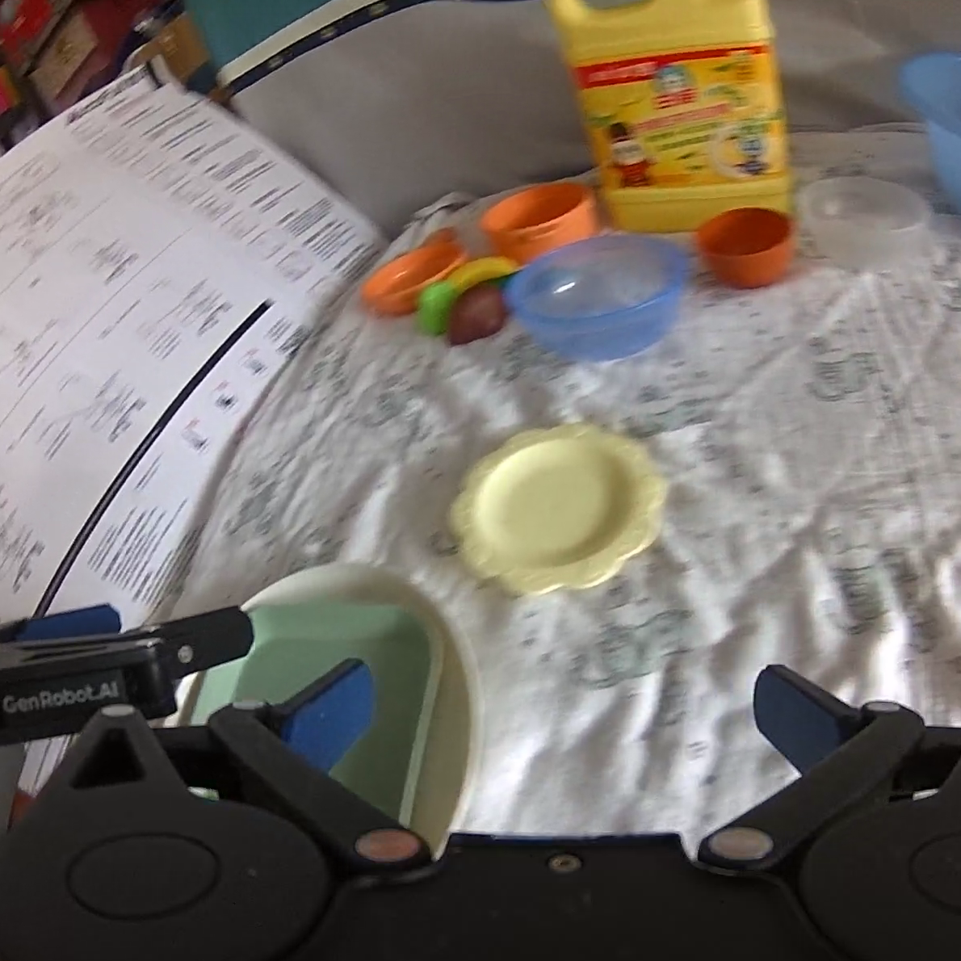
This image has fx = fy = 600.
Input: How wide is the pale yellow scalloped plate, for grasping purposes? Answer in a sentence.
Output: It's about 10.2cm across.
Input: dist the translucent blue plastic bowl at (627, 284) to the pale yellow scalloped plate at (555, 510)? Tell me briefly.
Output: About 17.0cm, straight-line.
